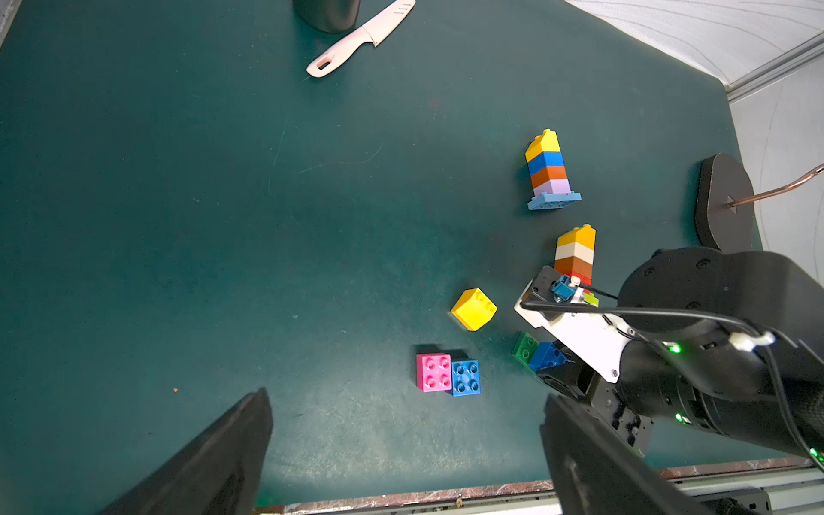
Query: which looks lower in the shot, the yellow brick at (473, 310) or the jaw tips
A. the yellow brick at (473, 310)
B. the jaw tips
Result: B
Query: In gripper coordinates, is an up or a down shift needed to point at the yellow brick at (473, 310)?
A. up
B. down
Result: B
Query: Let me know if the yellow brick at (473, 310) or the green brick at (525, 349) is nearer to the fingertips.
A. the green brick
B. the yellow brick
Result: B
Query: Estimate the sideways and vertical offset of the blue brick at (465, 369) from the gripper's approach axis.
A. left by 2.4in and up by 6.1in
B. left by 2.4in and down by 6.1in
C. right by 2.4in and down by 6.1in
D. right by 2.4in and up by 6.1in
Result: C
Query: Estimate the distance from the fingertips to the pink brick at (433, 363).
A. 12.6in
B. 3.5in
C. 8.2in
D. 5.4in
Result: C
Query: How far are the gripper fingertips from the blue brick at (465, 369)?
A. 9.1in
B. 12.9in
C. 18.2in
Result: A
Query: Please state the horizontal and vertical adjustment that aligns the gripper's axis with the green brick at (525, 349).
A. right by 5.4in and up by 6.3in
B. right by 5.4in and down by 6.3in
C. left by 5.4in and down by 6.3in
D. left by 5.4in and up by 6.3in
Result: B
